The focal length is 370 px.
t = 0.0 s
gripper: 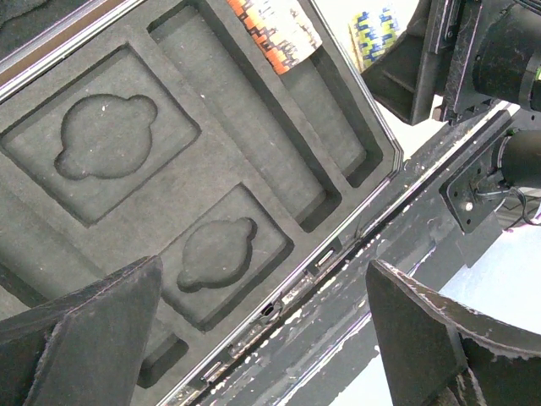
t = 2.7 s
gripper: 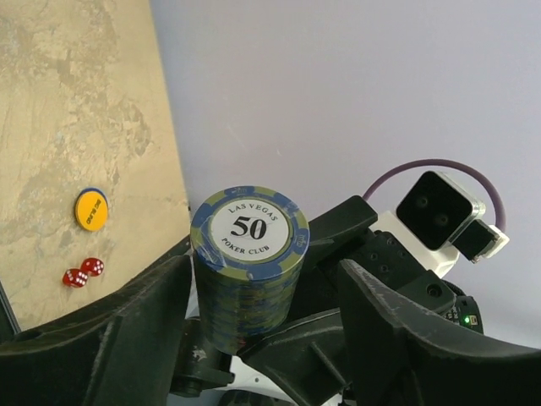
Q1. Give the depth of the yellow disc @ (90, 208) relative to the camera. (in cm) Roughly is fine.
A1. 44 cm

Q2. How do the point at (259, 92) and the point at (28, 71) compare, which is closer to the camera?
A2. the point at (28, 71)

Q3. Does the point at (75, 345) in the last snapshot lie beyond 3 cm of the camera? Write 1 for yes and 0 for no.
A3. 1

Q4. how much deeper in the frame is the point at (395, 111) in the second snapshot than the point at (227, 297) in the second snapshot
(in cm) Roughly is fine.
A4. 46 cm

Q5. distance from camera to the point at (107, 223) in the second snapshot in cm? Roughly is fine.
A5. 48 cm

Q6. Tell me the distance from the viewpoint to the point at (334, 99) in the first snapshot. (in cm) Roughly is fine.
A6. 29 cm

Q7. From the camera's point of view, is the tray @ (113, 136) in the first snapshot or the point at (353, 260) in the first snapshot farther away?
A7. the point at (353, 260) in the first snapshot

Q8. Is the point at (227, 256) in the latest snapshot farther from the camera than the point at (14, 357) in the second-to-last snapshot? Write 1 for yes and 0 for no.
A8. 1

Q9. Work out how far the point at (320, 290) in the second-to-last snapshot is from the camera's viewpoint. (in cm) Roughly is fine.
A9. 35 cm

